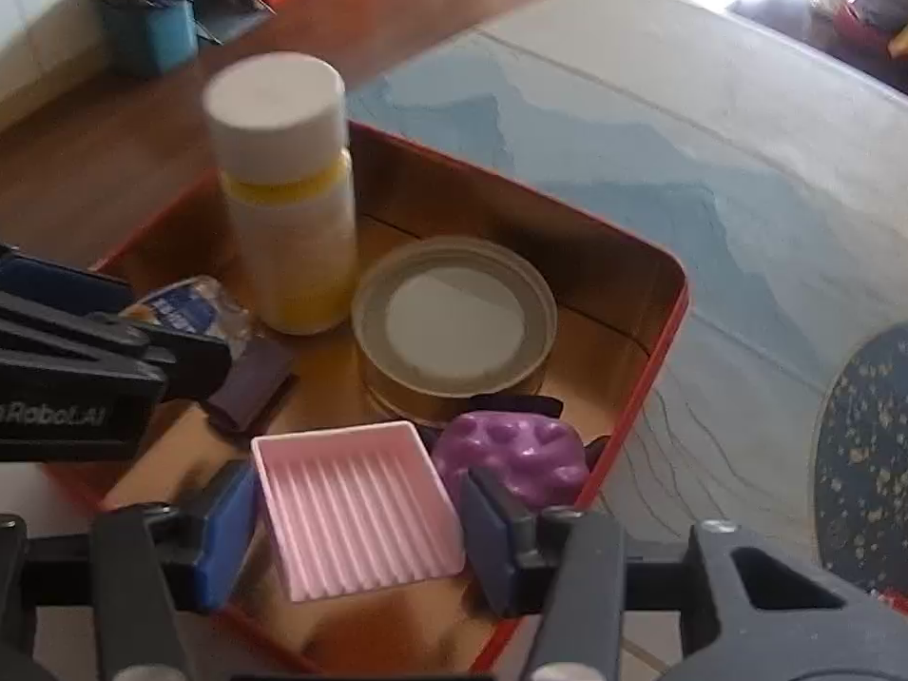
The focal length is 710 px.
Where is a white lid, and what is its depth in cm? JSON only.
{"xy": [273, 109], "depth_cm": 20.9}
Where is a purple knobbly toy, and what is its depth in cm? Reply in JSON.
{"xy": [537, 457], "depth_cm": 19.8}
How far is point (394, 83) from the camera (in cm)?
42.0
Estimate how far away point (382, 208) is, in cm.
31.4
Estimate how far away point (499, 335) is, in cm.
25.7
